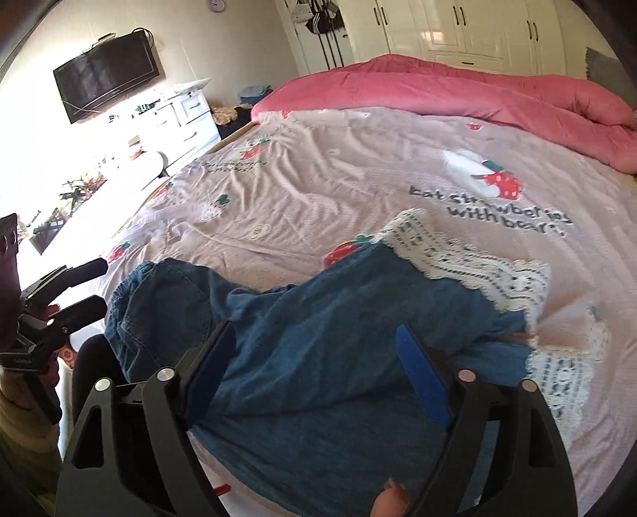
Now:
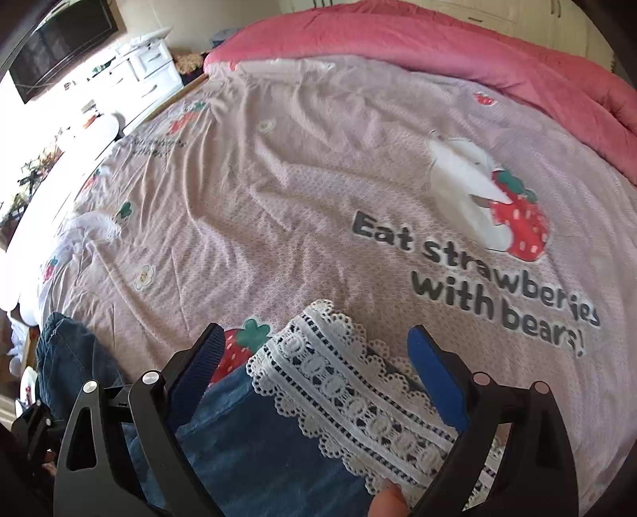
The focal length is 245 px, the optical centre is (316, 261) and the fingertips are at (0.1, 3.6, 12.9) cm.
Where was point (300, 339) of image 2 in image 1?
[402, 219]
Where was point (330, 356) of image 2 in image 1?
[419, 229]
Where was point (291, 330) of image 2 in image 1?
[396, 219]
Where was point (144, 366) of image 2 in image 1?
[268, 277]
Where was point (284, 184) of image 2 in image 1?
[360, 177]
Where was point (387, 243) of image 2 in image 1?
[430, 197]
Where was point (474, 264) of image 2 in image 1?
[480, 201]
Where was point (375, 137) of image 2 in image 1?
[410, 153]
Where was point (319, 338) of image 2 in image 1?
[413, 219]
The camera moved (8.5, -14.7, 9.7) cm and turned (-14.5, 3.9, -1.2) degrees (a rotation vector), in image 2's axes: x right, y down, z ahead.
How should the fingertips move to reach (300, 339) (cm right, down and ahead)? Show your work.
In image 1: (402, 219)
Lens distortion: small
With the camera's turn undone = (402, 219) rotated by (14.5, -3.9, 1.2) degrees = (391, 154)
Shift in y = 154 - 339 = -185 px
Pixels from centre = 154 - 261 = -107 px
Depth = (focal length × move down - pixels from centre × move ahead) / shift = (245 × (-14.7) - (-107) × 9.7) / (-185) = (-3601.5 - (-1037.9)) / (-185) = -2563.6 / (-185) = 13.9 cm
Right of the camera = (x - centre x) × depth / focal length = (300 - 316) × 13.9 / 245 = -0.9 cm
Down from the camera = (y - centre y) × depth / focal length = (339 - 261) × 13.9 / 245 = 4.4 cm
Offset = (right, down, depth) - fingertips = (-0.9, 4.4, 13.9) - (0.1, 3.6, 12.9) = (-1.0, 0.8, 1.0) cm
Is that point where the fingertips would close? maybe
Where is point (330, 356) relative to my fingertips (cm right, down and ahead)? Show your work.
In image 1: (419, 229)
Lens distortion: small
With the camera's turn undone = (419, 229) rotated by (14.5, -3.9, 1.2) degrees = (407, 166)
Shift in y = 166 - 356 = -190 px
Pixels from centre = 166 - 261 = -95 px
Depth = (focal length × move down - pixels from centre × move ahead) / shift = (245 × (-14.7) - (-95) × 9.7) / (-190) = (-3601.5 - (-921.5)) / (-190) = -2680 / (-190) = 14.1 cm
Right of the camera ≈ 0.9 cm
Down from the camera ≈ 5.7 cm
Offset = (right, down, depth) - fingertips = (0.9, 5.7, 14.1) - (0.1, 3.6, 12.9) = (0.8, 2.1, 1.2) cm
Is that point where the fingertips would close? no
